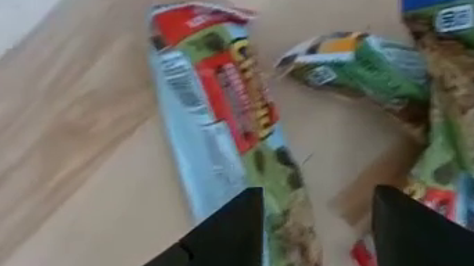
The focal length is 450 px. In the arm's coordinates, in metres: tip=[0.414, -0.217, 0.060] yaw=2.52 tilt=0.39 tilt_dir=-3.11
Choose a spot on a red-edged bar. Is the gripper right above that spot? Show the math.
Red-edged bar: at (229, 154)
Where the gripper would land: (272, 175)
Error right in the picture ≈ -0.015 m
Error up in the picture ≈ 0.008 m
Picture right, in the arm's axes = (cos(yaw), sin(yaw)) = (cos(2.52), sin(2.52)) = (-0.813, 0.582)
Picture up, in the arm's axes = (-sin(yaw), cos(yaw)) = (-0.582, -0.813)
Move = error right × picture right + error up × picture up = -0.015 × (-0.813, 0.582) + 0.008 × (-0.582, -0.813) = (0.008, -0.015) m
Target = tip + move = (0.414, -0.217) + (0.008, -0.015) = (0.422, -0.232) m
Distance to move = √(0.008² + (-0.015)²) = 0.017 m
Lined up (within 0.02 m)? 0.017 < 0.02, so yes
